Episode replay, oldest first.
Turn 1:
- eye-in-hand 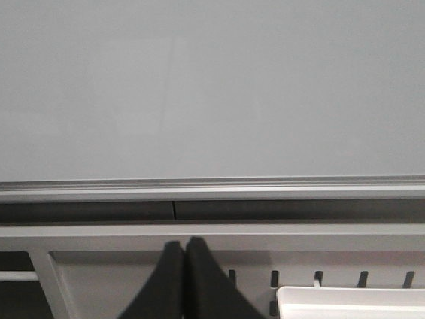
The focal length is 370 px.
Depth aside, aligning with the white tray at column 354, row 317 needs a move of 6.3 inches to the right and 7.4 inches down.
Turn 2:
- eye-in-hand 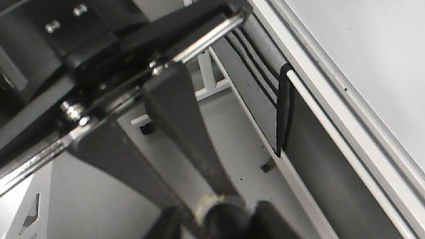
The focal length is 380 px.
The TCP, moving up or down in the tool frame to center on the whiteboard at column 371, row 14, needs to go 2.0 inches up.
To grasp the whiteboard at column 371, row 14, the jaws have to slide right.
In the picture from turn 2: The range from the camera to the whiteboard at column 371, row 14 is 11.1 inches.
